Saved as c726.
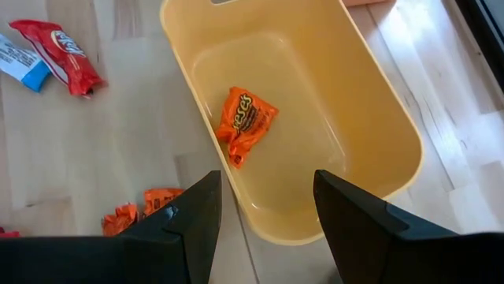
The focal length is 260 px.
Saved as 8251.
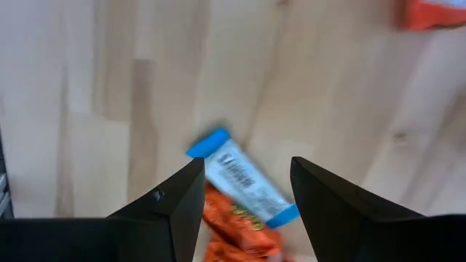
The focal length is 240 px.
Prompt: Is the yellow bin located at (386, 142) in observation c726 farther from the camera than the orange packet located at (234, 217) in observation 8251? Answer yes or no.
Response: yes

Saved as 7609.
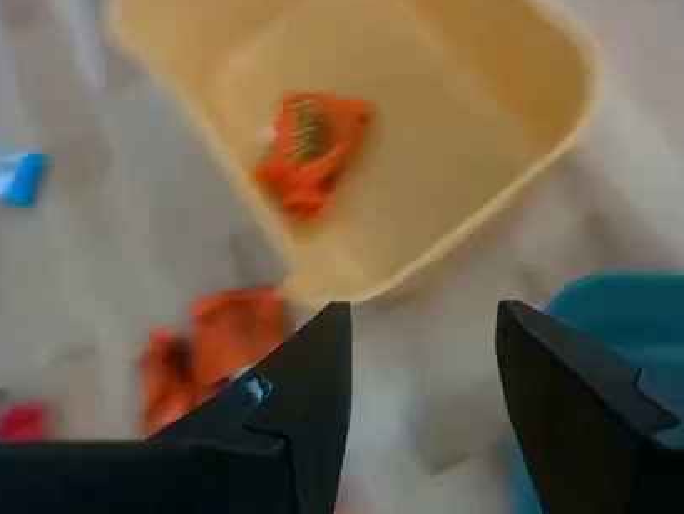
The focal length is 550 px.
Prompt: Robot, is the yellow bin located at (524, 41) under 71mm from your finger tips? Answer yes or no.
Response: no

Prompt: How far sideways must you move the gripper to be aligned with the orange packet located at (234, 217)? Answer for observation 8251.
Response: 9mm to the left

